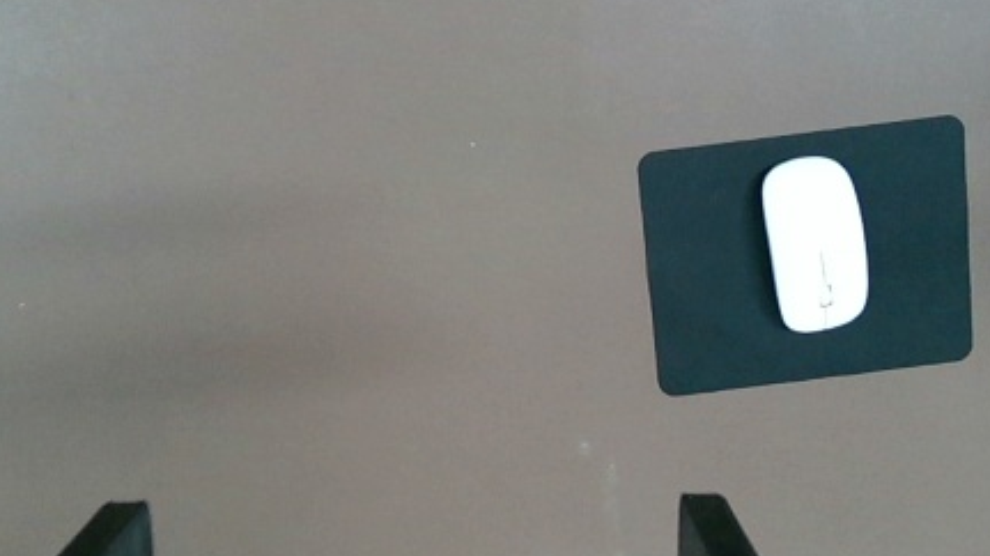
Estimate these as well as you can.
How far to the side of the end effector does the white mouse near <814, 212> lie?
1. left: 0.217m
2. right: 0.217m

2

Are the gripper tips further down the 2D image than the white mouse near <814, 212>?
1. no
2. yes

2

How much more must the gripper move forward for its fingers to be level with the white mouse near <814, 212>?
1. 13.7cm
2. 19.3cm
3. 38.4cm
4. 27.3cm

3

